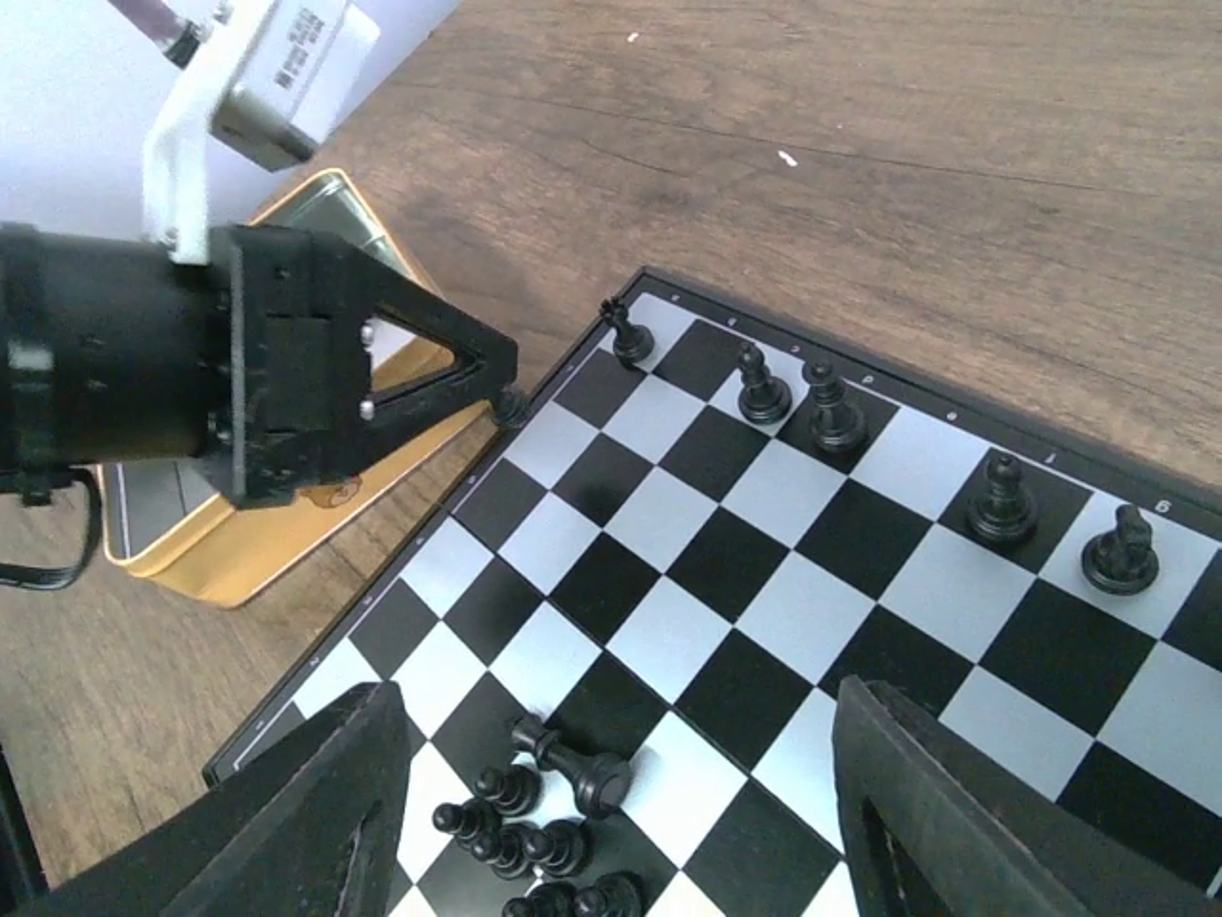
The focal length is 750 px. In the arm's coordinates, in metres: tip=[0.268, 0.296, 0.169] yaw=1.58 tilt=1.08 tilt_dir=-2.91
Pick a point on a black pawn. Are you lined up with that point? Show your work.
Black pawn: pixel (1117, 558)
Spot straight below the gripper: (807, 854)
Gap right in the image ≈ 0.092 m
Gap up in the image ≈ 0.063 m
Image right, in the arm's axes = (cos(yaw), sin(yaw)) = (cos(1.58), sin(1.58)) = (-0.009, 1.000)
Image up, in the arm's axes = (-sin(yaw), cos(yaw)) = (-1.000, -0.009)
Move = gap right × image right + gap up × image up = 0.092 × (-0.009, 1.000) + 0.063 × (-1.000, -0.009) = (-0.064, 0.091) m
Goal = tip + move = (0.268, 0.296) + (-0.064, 0.091) = (0.204, 0.387) m
Length of the move = √((-0.064)² + 0.091²) = 0.111 m
Lined up (within 0.02 m)? 0.111 ≥ 0.02, so no
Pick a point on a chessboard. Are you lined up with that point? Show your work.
Chessboard: pixel (655, 572)
Spot straight below the gripper: (807, 854)
Gap right in the image ≈ -0.039 m
Gap up in the image ≈ 0.089 m
Image right, in the arm's axes = (cos(yaw), sin(yaw)) = (cos(1.58), sin(1.58)) = (-0.009, 1.000)
Image up, in the arm's axes = (-sin(yaw), cos(yaw)) = (-1.000, -0.009)
Move = gap right × image right + gap up × image up = -0.039 × (-0.009, 1.000) + 0.089 × (-1.000, -0.009) = (-0.089, -0.040) m
Goal = tip + move = (0.268, 0.296) + (-0.089, -0.040) = (0.179, 0.256) m
Length of the move = √((-0.089)² + (-0.040)²) = 0.098 m
Lined up (within 0.02 m)? 0.098 ≥ 0.02, so no
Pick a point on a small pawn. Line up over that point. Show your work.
Small pawn: pixel (516, 788)
Spot straight below the gripper: (807, 854)
Gap right in the image ≈ -0.085 m
Gap up in the image ≈ 0.020 m
Image right, in the arm's axes = (cos(yaw), sin(yaw)) = (cos(1.58), sin(1.58)) = (-0.009, 1.000)
Image up, in the arm's axes = (-sin(yaw), cos(yaw)) = (-1.000, -0.009)
Move = gap right × image right + gap up × image up = -0.085 × (-0.009, 1.000) + 0.020 × (-1.000, -0.009) = (-0.019, -0.085) m
Goal = tip + move = (0.268, 0.296) + (-0.019, -0.085) = (0.249, 0.211) m
Length of the move = √((-0.019)² + (-0.085)²) = 0.087 m
Already lined up (within 0.02 m)? 0.087 ≥ 0.02, so no
